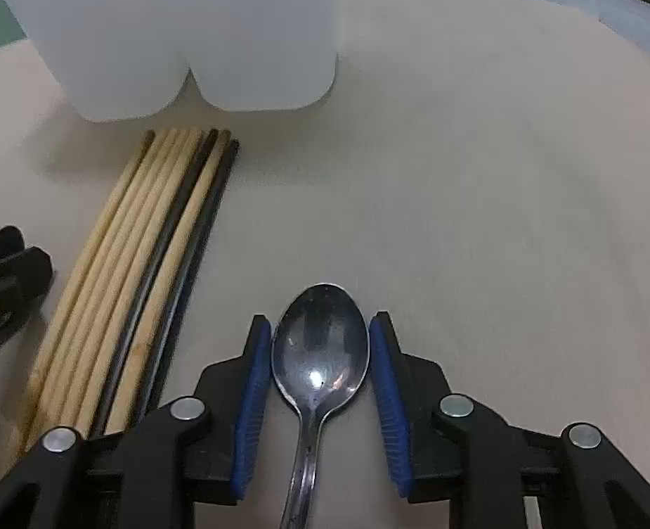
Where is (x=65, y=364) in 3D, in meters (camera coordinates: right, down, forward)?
(-0.089, 0.037, 0.128)

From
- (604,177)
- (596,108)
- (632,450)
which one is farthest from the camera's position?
(596,108)

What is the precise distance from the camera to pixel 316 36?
6.03 inches

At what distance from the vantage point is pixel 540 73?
0.185m

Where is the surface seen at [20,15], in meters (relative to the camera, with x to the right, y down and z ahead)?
(-0.134, -0.103, 0.129)

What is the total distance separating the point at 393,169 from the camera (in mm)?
161

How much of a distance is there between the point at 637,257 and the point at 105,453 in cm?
17.3

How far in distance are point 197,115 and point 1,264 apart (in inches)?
4.41

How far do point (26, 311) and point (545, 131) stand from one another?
8.96 inches

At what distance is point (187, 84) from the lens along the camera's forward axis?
0.658 feet

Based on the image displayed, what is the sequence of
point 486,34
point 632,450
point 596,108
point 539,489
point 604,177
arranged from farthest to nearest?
point 486,34 → point 596,108 → point 604,177 → point 632,450 → point 539,489

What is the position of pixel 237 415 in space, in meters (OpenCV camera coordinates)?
(-0.017, 0.031, 0.082)

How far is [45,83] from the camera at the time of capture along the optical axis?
9.05 inches

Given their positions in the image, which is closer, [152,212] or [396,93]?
[152,212]

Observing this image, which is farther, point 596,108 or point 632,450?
point 596,108

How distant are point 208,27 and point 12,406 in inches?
6.43

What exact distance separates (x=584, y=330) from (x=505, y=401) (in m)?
0.037

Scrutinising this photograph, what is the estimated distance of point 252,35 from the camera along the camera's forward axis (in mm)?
146

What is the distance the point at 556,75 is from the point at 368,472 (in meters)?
0.201

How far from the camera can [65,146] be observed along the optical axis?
190mm

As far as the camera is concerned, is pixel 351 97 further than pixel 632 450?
Yes

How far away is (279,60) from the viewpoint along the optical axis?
158 mm

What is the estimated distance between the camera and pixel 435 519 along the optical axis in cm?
10.0
